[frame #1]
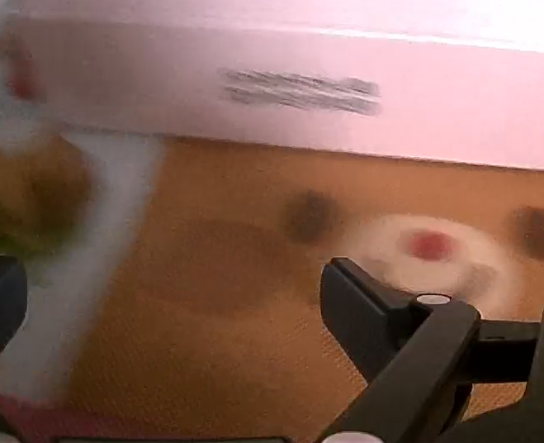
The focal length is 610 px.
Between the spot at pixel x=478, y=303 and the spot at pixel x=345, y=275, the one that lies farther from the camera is the spot at pixel x=478, y=303.
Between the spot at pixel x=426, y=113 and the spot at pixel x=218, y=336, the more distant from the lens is the spot at pixel x=426, y=113.
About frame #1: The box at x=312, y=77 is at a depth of 19.2 centimeters.
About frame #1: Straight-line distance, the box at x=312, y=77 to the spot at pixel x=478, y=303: 8.7 centimeters.
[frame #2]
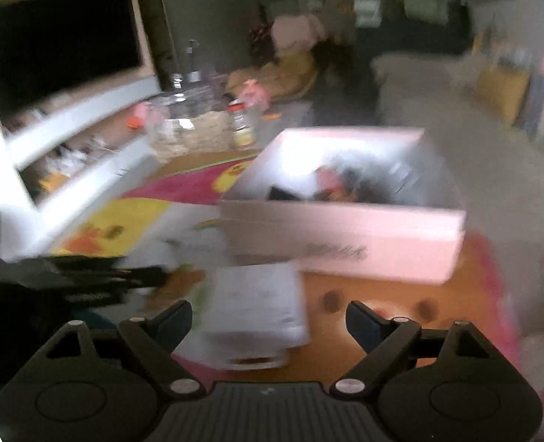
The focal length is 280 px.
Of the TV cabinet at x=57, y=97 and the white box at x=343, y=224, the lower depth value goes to the white box.
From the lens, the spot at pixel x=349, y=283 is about 22.7 centimeters away.
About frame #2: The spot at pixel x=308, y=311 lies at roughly 21.0 centimeters from the camera.
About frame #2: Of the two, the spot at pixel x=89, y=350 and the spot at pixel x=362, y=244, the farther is the spot at pixel x=362, y=244.
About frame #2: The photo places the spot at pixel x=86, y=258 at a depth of 23.9 centimeters.
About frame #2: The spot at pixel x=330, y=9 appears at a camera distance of 205.4 centimeters.
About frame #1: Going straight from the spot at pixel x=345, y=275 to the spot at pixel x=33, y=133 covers 15.5 centimeters.
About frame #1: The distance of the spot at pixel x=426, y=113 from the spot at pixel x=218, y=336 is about 9.6 centimeters.
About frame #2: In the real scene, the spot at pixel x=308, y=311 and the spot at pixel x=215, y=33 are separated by 345.1 centimeters, point to point.
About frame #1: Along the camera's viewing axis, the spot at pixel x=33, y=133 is 22.6 centimeters out.
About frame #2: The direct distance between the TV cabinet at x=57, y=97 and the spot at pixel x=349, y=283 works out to 239.0 centimeters.
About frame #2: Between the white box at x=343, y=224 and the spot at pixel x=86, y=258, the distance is 24.7 centimeters.
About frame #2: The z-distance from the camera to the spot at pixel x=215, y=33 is 271.2 centimeters.
